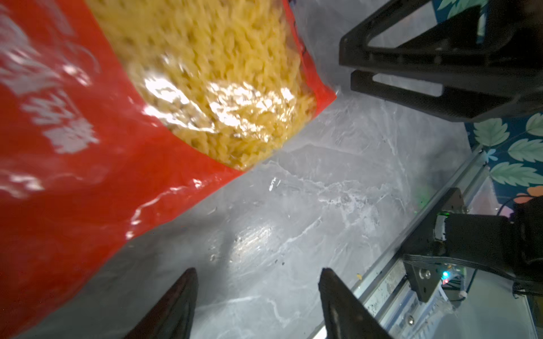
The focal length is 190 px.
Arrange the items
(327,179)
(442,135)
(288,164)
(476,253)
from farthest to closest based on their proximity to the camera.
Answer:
(442,135)
(476,253)
(327,179)
(288,164)

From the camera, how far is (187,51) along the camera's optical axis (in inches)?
3.52

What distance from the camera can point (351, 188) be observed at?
0.681 ft

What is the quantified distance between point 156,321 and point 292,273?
0.122 m

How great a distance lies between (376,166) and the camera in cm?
23.4

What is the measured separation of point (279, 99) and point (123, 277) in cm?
13.4

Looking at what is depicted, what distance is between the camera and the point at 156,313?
0.208 feet

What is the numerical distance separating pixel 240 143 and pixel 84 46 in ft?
0.244

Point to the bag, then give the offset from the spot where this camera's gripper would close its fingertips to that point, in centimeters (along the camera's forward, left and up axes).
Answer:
(117, 132), offset (-1.4, 5.9, 6.6)

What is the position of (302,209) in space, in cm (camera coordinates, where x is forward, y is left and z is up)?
(17.2, -3.8, -3.2)

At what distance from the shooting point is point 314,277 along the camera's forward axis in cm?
17.0

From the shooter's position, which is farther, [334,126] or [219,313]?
[334,126]

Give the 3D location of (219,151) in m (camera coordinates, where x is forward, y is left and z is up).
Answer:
(0.108, 0.023, 0.011)

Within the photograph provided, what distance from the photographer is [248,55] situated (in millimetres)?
107

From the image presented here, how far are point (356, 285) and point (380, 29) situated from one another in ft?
0.681

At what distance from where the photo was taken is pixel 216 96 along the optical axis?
0.100m

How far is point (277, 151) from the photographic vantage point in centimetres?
16.5

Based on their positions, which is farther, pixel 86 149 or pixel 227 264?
pixel 227 264
